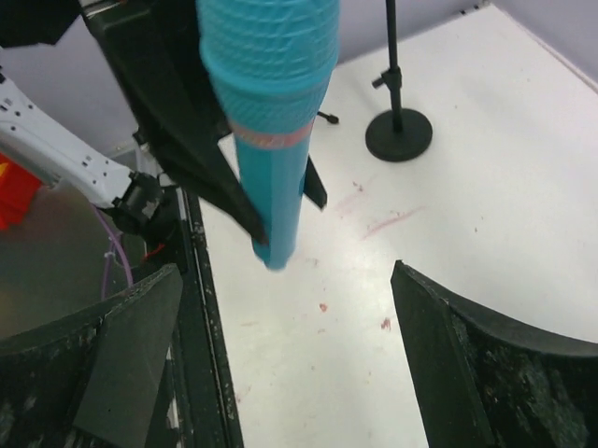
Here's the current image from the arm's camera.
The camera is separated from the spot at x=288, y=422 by 48 centimeters.
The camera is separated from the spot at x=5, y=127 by 42 centimeters.
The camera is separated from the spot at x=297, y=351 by 52 centimeters.
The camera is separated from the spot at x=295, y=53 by 10 centimeters.
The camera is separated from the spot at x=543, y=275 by 49 centimeters.
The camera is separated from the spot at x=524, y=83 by 65 centimeters.
